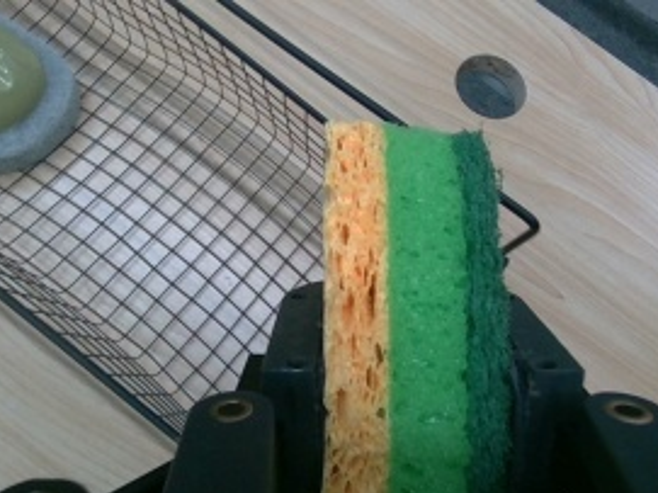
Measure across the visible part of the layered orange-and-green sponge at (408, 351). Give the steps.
Real size ≈ 2.6 cm
Edges: (325, 351), (509, 353)
Size in the image = √((509 − 325)² + (353 − 351)²) = 184 px
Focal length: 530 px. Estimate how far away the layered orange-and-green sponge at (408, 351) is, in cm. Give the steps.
Depth = focal length × real size / size in the image = 530 × 2.6 / 184 = 7.5 cm
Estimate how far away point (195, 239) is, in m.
0.292
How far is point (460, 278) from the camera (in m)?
0.076
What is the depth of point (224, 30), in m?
0.332
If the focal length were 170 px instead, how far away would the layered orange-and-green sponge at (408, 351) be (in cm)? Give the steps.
Depth = focal length × real size / size in the image = 170 × 2.6 / 184 = 2.4 cm
